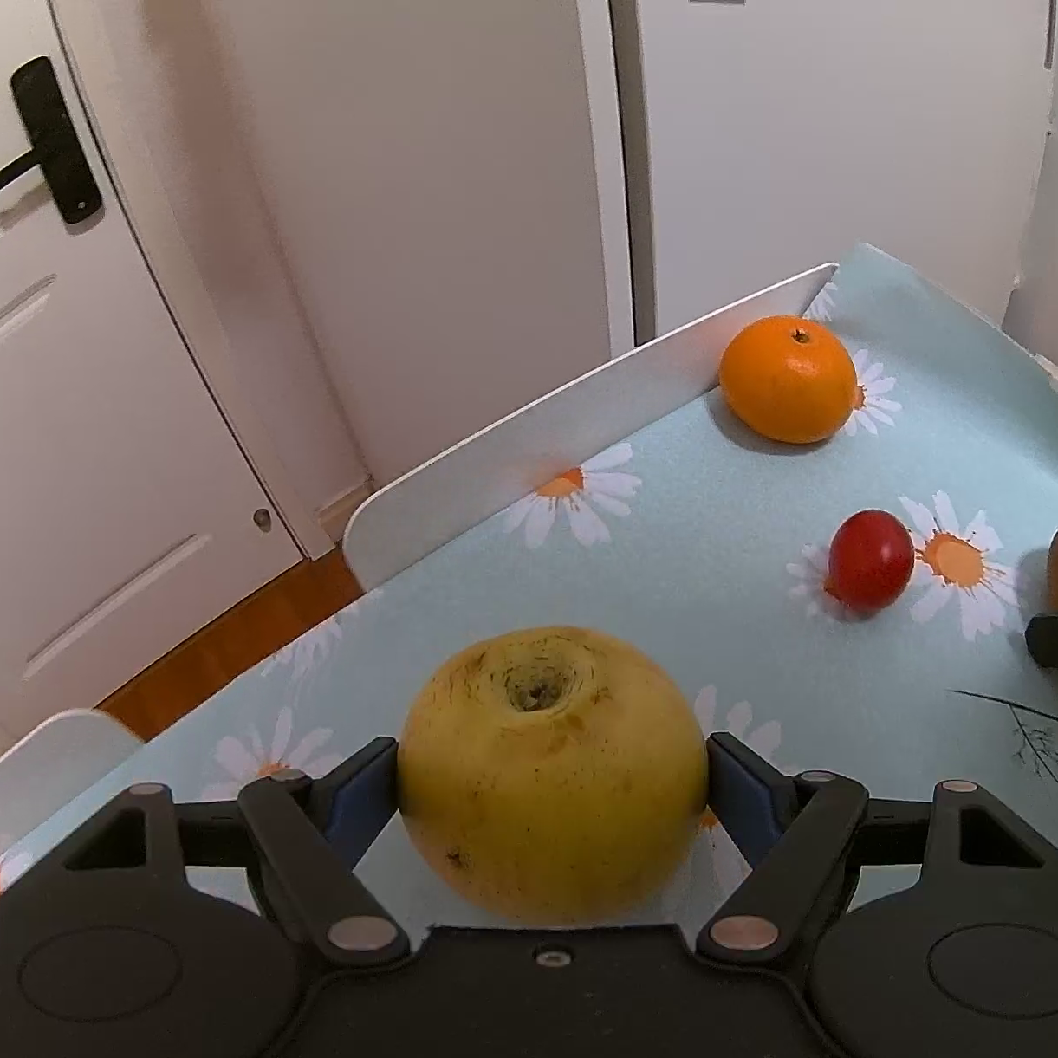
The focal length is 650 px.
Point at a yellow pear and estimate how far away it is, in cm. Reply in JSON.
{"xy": [550, 752], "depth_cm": 11.4}
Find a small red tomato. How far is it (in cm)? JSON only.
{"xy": [873, 549], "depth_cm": 18.8}
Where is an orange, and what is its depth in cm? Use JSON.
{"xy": [786, 373], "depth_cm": 23.1}
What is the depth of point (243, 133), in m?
0.644
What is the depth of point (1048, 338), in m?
0.953
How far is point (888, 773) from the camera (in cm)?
17.1
